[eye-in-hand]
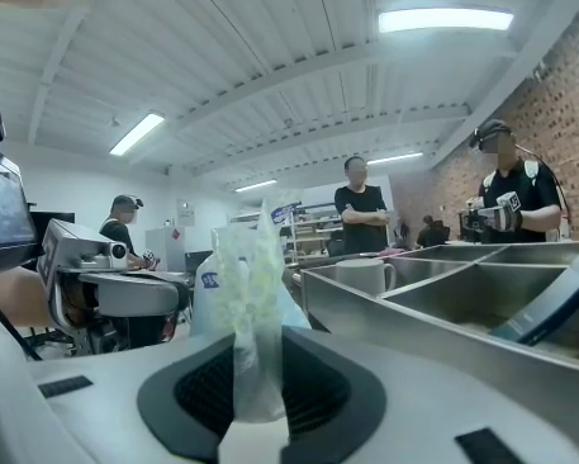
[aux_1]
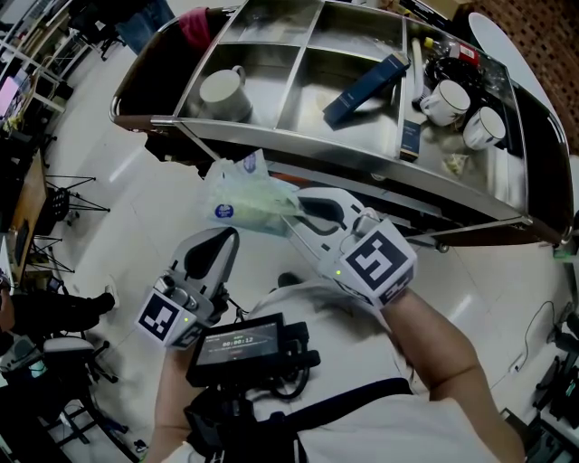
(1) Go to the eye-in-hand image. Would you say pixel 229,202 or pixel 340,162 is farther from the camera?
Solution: Pixel 229,202.
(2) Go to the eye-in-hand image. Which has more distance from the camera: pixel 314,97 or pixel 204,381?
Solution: Pixel 314,97.
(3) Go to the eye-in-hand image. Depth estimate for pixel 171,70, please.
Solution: 1.16m.
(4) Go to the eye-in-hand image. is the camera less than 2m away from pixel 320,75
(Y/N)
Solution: Y.
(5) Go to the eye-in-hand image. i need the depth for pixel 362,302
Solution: 0.19m.
